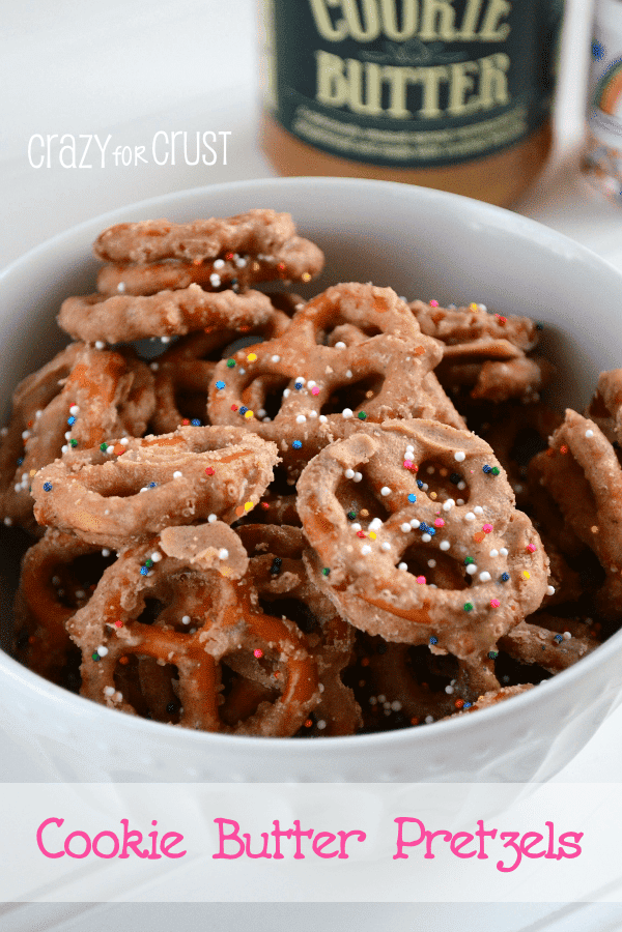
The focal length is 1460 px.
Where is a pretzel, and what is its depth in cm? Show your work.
Location: (403, 543)
Edges: (331, 445), (509, 630)
Apparent size = √((509 - 331)² + (630 - 445)²) = 257 px
True size ≈ 4.8 cm
Depth = focal length × true size / apparent size = 1460 × 4.8 / 257 = 27.3 cm
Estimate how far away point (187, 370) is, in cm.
32.5
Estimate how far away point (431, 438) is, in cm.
28.6
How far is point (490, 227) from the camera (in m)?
0.345
